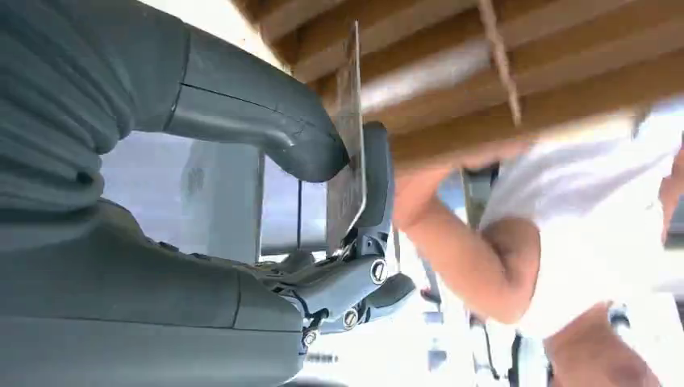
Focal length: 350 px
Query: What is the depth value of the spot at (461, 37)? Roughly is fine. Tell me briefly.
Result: From the lens, the spot at (461, 37) is about 167mm away.
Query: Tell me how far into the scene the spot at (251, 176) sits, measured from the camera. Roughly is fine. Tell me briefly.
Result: Looking through the camera, the spot at (251, 176) is about 1410mm away.
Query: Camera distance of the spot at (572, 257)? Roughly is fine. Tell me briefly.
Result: Measured from the camera, the spot at (572, 257) is 630mm away.
